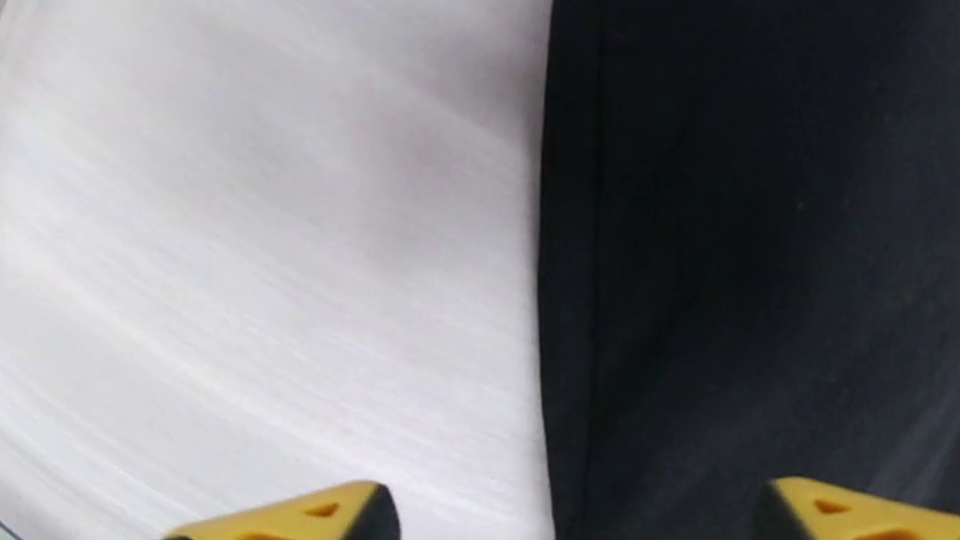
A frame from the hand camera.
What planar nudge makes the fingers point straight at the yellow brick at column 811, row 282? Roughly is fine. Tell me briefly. The camera can't see the yellow brick from here.
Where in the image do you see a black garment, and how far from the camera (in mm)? column 827, row 163, 155 millimetres
